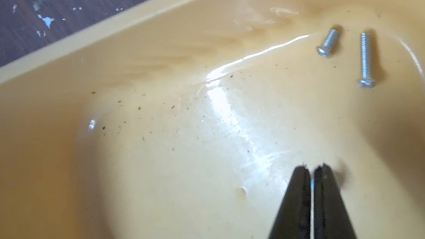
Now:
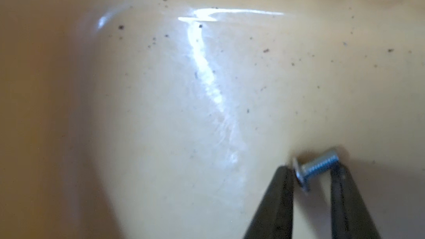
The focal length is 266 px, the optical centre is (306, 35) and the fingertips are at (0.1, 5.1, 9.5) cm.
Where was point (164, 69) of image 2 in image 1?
[129, 142]
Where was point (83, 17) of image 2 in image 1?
[80, 129]
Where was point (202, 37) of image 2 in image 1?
[141, 115]
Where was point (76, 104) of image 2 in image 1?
[89, 186]
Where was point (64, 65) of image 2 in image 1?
[77, 163]
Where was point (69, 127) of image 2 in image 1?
[88, 204]
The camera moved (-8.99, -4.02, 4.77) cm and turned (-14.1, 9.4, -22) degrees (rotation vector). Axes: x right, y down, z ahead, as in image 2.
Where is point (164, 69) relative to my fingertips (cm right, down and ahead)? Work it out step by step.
Match in image 1: (129, 142)
Lens distortion: small
Without the rotation = (129, 142) rotated by (14.1, -9.4, 22) degrees = (48, -6)
Shift in x = 48 - 164 = -116 px
Pixels from centre = 48 - 306 = -258 px
Depth = (focal length * move right - pixels from centre * move ahead) / shift = (266 * (-8.99) - (-258) * 4.77) / (-116) = (-2391.34 - (-1230.66)) / (-116) = -1160.68 / (-116) = 10.0 cm
Right of the camera = (x - centre x) * depth / focal length = (164 - 306) * 10.0 / 266 = -5.3 cm
Down from the camera = (y - centre y) * depth / focal length = (69 - 35) * 10.0 / 266 = 1.3 cm
From the fingertips = (right, down, depth) - fingertips = (-5.3, 1.3, 10.0) - (0.1, 5.1, 9.5) = (-5.4, -3.8, 0.5) cm
Would the fingertips close on that exact spot? no
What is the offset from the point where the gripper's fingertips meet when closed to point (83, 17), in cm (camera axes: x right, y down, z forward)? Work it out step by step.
Match in image 1: (80, 129)
Lens distortion: small
Without the rotation = (80, 129) rotated by (14.1, -9.4, 22) degrees = (-13, -42)
Shift in x = -13 - 83 = -96 px
Pixels from centre = -13 - 306 = -319 px
Depth = (focal length * move right - pixels from centre * move ahead) / shift = (266 * (-8.99) - (-319) * 4.77) / (-96) = (-2391.34 - (-1521.63)) / (-96) = -869.71 / (-96) = 9.1 cm
Right of the camera = (x - centre x) * depth / focal length = (83 - 306) * 9.1 / 266 = -7.6 cm
Down from the camera = (y - centre y) * depth / focal length = (17 - 35) * 9.1 / 266 = -0.6 cm
From the fingertips = (right, down, depth) - fingertips = (-7.6, -0.6, 9.1) - (0.1, 5.1, 9.5) = (-7.7, -5.7, -0.4) cm
Would the fingertips close on that exact spot? no
